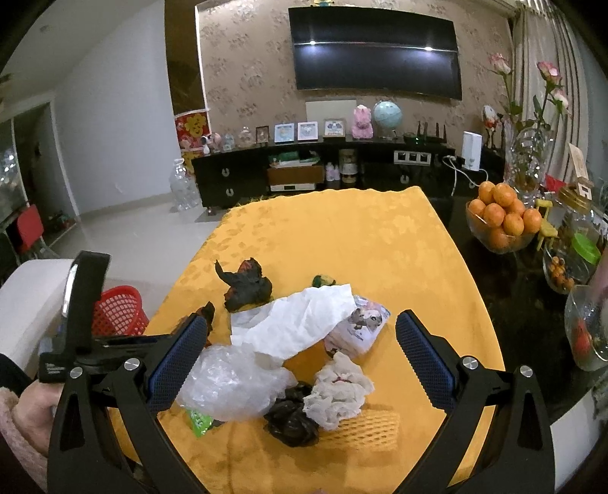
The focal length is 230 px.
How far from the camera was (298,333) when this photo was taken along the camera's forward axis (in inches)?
9.17

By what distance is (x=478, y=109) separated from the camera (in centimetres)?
124.1

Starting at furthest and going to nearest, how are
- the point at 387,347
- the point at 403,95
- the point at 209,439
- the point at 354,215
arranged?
the point at 403,95, the point at 354,215, the point at 387,347, the point at 209,439

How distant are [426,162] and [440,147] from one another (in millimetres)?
141

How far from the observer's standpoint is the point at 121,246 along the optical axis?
1412mm

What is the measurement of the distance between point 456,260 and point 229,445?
43.5cm

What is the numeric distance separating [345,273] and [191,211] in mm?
1705

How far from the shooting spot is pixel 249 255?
0.441 metres

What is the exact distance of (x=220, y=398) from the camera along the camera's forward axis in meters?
0.147

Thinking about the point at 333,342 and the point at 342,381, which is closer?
the point at 342,381

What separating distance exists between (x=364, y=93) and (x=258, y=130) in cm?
82.2

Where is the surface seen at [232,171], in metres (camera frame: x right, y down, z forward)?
(-0.443, -0.507, 1.398)

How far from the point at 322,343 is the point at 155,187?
96.73 inches

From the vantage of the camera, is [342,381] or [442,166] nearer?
[342,381]

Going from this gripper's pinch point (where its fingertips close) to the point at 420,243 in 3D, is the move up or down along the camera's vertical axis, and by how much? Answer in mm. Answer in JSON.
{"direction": "up", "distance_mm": 50}

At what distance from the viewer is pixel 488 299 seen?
294 millimetres

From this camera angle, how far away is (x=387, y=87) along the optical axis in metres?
1.255

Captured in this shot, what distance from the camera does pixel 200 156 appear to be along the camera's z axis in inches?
53.21

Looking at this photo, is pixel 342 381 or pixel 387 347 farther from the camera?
pixel 387 347

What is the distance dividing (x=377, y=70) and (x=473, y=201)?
1387 mm

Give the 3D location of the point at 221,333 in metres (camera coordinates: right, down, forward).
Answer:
(-0.109, 0.112, 0.292)

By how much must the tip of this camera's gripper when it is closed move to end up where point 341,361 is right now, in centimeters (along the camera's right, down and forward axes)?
(3.7, 7.0, 7.4)

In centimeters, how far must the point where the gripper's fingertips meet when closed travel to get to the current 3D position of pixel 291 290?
22.7

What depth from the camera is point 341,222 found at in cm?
52.0

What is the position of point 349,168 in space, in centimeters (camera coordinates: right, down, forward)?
(31.8, -54.8, 147.4)

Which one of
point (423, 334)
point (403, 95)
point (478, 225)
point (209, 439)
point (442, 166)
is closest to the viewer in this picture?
point (423, 334)

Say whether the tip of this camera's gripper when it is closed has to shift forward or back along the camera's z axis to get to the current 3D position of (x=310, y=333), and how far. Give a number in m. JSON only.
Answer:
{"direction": "forward", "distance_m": 0.098}
